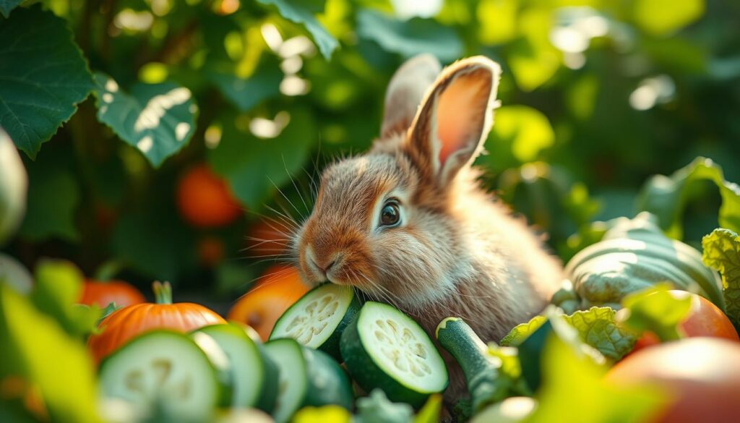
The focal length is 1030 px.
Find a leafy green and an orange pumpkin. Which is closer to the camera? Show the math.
Leafy green: pixel (262, 157), depth: about 74.3 cm
Orange pumpkin: pixel (149, 321), depth: about 55.3 cm
Comparison: 55.3 < 74.3
Closer: orange pumpkin
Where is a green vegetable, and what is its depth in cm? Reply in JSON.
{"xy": [638, 265], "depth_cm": 60.1}
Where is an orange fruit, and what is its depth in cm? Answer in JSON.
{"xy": [269, 299], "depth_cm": 67.8}
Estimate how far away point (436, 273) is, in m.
0.59
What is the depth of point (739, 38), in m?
0.98
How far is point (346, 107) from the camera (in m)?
0.81
